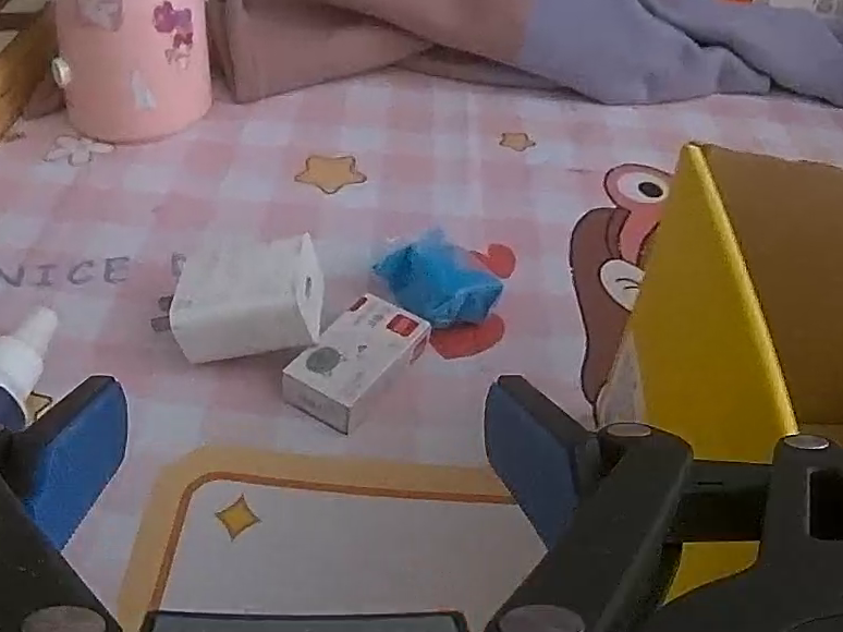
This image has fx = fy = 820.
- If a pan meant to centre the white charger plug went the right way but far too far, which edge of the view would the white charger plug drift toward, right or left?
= right
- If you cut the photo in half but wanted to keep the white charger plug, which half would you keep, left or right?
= left
